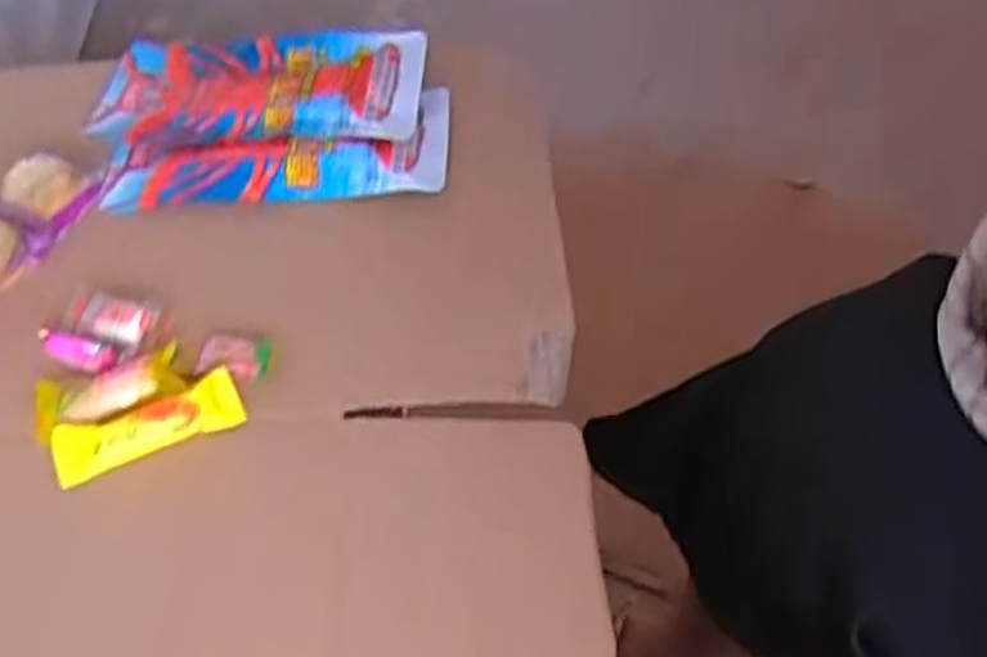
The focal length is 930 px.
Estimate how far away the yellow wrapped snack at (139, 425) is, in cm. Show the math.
Edge pixels: (51, 461), (239, 391)
Actual size ≈ 9.2 cm
Size in the image = sqrt((239 - 51)^2 + (461 - 391)^2) = 201 px
Depth = focal length * actual size / size in the image = 930 * 9.2 / 201 = 42.6 cm
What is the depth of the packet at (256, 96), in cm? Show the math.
Edge pixels: (102, 92), (423, 84)
Actual size ≈ 19.7 cm
Size in the image = sqrt((423 - 102)^2 + (92 - 84)^2) = 321 px
Depth = focal length * actual size / size in the image = 930 * 19.7 / 321 = 57.1 cm
